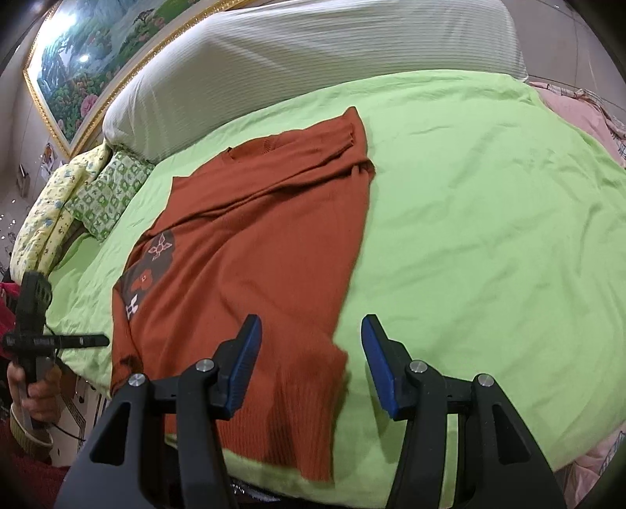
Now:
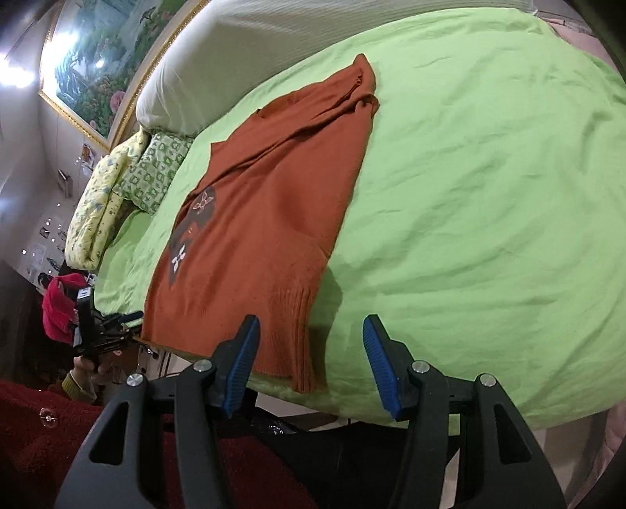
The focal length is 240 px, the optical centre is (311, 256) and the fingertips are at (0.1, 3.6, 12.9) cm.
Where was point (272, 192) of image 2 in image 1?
[245, 256]
